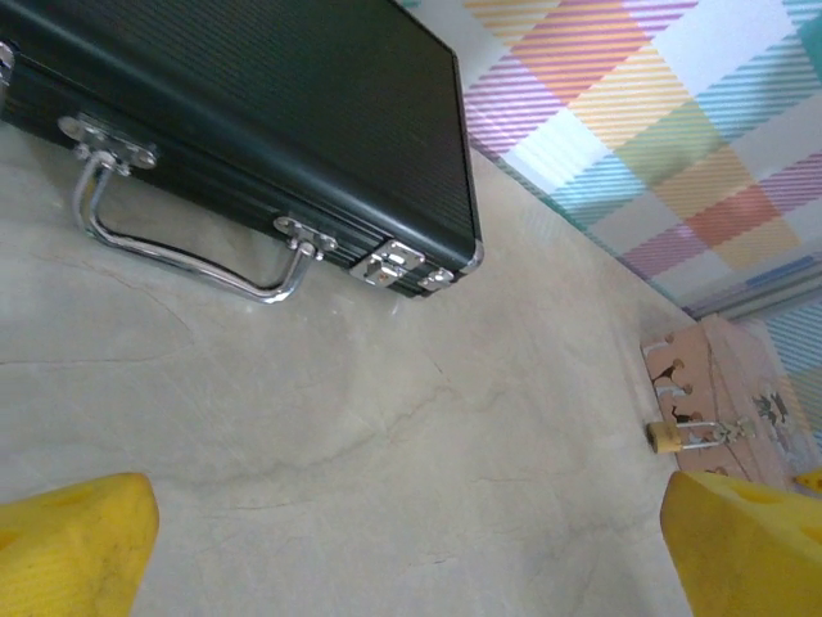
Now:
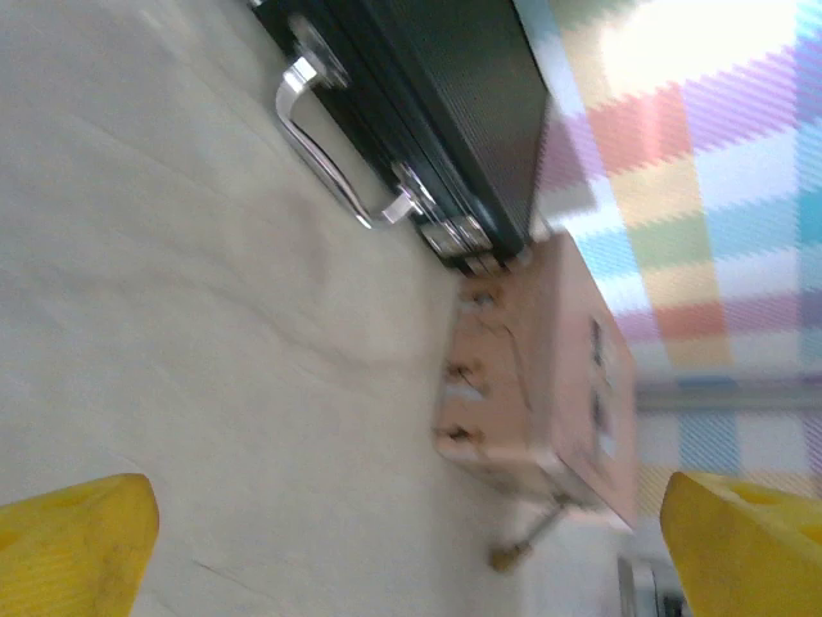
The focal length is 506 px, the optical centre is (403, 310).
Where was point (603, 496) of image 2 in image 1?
hidden
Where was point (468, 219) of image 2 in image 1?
[392, 245]
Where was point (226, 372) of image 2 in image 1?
hidden
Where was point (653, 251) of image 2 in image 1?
[655, 161]
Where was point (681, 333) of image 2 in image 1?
[727, 232]
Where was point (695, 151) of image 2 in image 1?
[651, 35]
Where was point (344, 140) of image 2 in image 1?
[210, 217]
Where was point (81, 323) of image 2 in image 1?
out of view
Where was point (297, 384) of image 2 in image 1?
[237, 539]
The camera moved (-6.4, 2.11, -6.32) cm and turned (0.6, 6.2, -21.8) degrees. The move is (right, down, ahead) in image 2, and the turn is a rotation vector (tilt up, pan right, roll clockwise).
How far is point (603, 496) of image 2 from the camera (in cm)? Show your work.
Same point in image 1: hidden, so can't triangulate
Depth ≈ 38.5 cm
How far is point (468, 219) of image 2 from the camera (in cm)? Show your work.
Same point in image 1: (392, 245)
Lens distortion: small
With the camera's turn undone = (392, 245) rotated by (-0.6, -6.2, 21.8) degrees = (362, 240)
Disparity in x = 362 − 468 = -106 px
Pixels from centre = 362 − 403 = -41 px
Depth = (focal length × move right − pixels from centre × move ahead) ÷ disparity = (506 × (-6.4) − (-41) × (-6.32)) ÷ (-106) = (-3238.4 − 259.12) ÷ (-106) = -3497.52 ÷ (-106) = 33.0 cm
